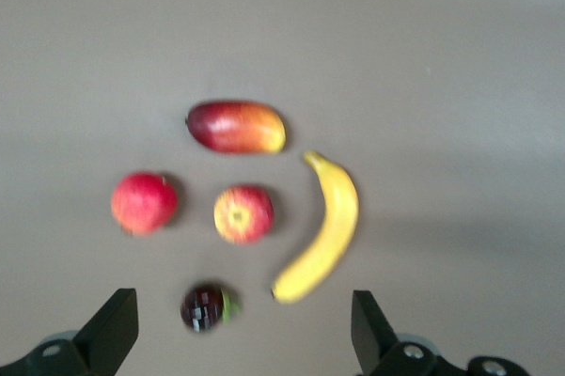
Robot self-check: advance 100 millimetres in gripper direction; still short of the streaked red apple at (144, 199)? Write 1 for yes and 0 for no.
1

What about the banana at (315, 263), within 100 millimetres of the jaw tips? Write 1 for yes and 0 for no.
0

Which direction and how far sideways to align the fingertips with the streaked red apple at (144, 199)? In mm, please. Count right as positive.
-138

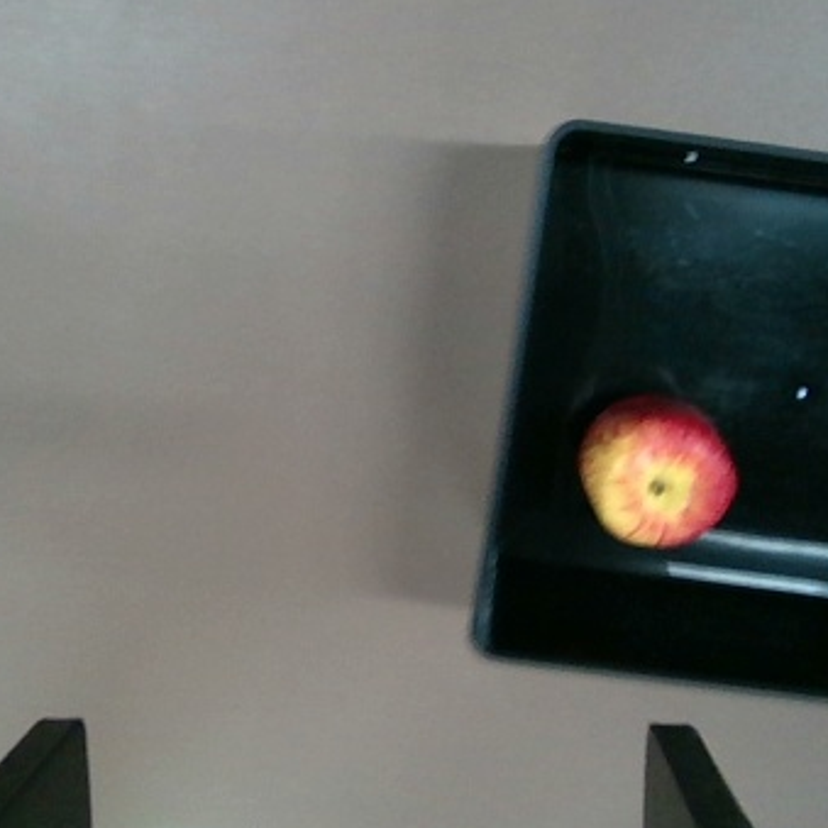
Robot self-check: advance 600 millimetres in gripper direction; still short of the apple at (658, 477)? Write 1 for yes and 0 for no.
0

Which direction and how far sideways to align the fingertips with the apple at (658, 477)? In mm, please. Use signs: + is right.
119

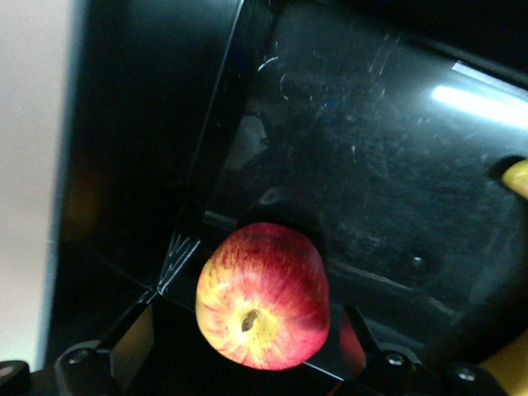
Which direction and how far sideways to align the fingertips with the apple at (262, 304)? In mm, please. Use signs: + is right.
9

